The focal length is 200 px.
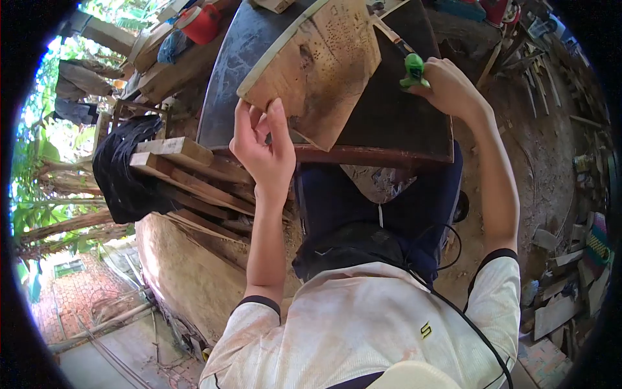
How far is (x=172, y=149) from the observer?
0.347 m

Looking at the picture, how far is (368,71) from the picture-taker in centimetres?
33.4

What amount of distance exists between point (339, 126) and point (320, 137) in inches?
2.29

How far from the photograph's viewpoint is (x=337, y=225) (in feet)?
1.672

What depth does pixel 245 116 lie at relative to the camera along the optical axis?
0.203 meters

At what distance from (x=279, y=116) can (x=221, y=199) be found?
1.703 feet

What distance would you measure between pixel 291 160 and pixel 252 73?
0.119m

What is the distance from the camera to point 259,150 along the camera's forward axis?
0.225 metres

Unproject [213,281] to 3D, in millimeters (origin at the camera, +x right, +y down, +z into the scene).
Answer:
(-781, 621, 1300)

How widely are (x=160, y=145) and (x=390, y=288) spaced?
0.604 meters

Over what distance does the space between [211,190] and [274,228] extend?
0.412m

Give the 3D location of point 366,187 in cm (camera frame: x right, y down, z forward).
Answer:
(28.1, -7.3, 107.0)

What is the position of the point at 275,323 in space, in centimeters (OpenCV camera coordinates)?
(-7.1, 22.2, 30.7)

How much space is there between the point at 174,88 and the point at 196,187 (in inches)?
43.41

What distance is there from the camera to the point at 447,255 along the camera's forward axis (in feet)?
3.287

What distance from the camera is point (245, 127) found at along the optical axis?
0.208 meters

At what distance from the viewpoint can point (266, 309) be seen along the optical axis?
0.316 metres

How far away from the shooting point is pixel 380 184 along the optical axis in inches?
41.46
